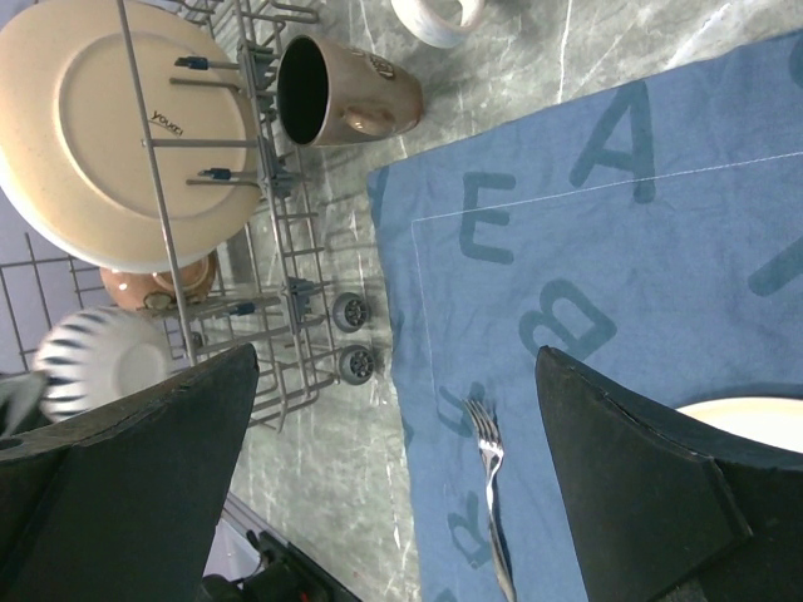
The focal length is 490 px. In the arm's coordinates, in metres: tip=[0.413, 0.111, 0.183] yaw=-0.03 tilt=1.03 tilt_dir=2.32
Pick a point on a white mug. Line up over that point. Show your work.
White mug: pixel (419, 18)
Going straight down, the gripper lands at: (641, 291)
Offset right in the picture ≈ -0.090 m
Offset up in the picture ≈ 0.134 m
Picture right, in the arm's axes = (cos(yaw), sin(yaw)) = (cos(-0.03), sin(-0.03)) = (1.000, -0.030)
Picture up, in the arm's axes = (-sin(yaw), cos(yaw)) = (0.030, 1.000)
Move = offset right · picture right + offset up · picture up = -0.090 · (1.000, -0.030) + 0.134 · (0.030, 1.000) = (-0.086, 0.137) m
Target = tip + move = (0.413, 0.111) + (-0.086, 0.137) = (0.327, 0.248) m
Length of the move = √((-0.086)² + 0.137²) = 0.162 m
Lined up already (within 0.02 m)? 0.162 ≥ 0.02, so no
